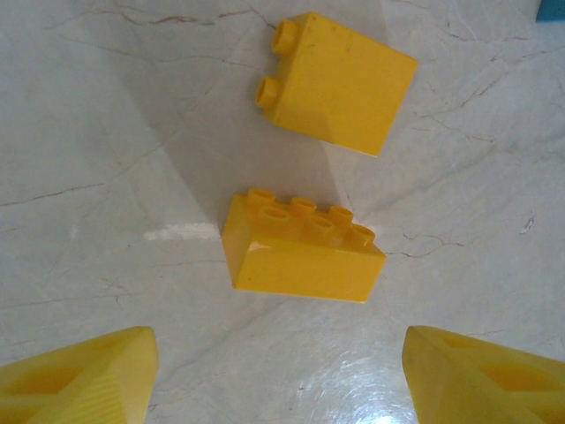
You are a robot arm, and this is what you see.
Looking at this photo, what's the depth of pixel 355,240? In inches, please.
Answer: 4.4 inches
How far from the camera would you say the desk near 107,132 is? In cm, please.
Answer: 10.5 centimeters
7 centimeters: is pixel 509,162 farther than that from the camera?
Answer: yes
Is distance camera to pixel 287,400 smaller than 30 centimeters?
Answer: yes
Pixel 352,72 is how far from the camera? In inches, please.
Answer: 4.0 inches
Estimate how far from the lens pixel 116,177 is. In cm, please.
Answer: 11.1 centimeters
